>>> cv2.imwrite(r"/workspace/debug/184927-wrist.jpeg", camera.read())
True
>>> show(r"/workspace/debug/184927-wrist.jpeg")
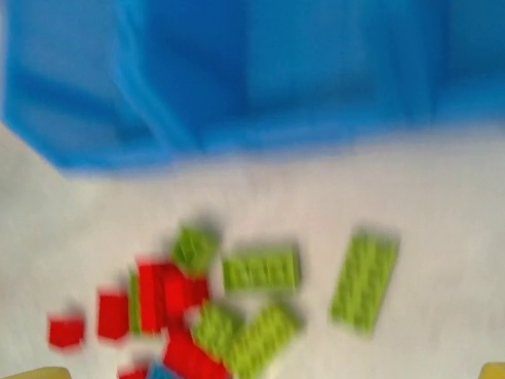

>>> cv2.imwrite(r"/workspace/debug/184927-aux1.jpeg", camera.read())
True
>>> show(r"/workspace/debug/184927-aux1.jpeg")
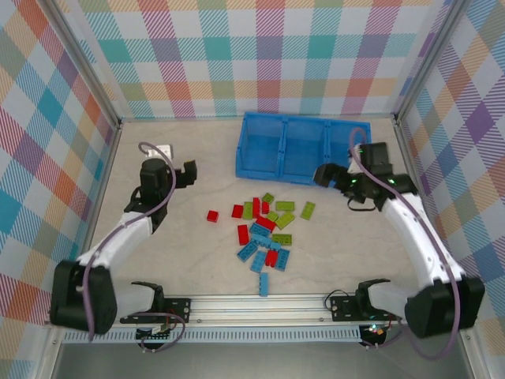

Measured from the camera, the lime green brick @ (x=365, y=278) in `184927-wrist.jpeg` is 11 inches away.
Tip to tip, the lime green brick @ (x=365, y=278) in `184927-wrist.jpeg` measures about 3 inches.
